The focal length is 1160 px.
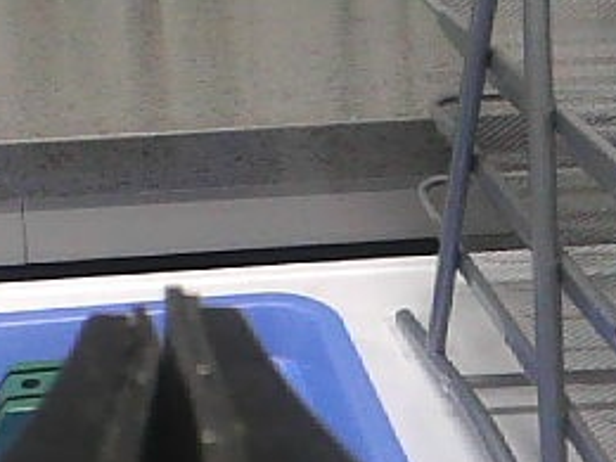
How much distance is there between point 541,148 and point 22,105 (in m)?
0.406

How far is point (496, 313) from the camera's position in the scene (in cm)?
55.6

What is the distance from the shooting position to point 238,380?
10.3 cm

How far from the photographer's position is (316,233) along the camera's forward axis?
2.493 ft

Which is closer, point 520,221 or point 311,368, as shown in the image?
point 520,221

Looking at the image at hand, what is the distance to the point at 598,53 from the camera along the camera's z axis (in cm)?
63.8

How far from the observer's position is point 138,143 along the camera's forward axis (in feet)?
2.300

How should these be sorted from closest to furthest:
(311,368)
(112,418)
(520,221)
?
(112,418)
(520,221)
(311,368)

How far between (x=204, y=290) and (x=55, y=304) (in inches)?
3.61

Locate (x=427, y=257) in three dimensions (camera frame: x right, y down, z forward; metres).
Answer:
(0.075, 0.016, 0.763)

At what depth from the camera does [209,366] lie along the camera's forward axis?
0.345 feet

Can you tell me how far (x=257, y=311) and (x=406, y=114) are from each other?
0.173 m

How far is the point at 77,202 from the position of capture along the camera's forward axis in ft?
2.349

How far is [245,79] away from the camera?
797 mm

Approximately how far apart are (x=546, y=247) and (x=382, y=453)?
0.130m

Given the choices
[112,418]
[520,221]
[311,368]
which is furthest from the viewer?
[311,368]

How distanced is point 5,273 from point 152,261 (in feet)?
0.311

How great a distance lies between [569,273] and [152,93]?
1.272ft

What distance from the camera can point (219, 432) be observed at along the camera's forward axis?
0.093 m

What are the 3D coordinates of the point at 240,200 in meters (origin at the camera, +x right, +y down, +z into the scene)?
(-0.042, -0.019, 0.736)

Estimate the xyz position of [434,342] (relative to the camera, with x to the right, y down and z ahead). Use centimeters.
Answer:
(6.5, 5.7, 63.0)

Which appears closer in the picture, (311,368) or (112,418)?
(112,418)
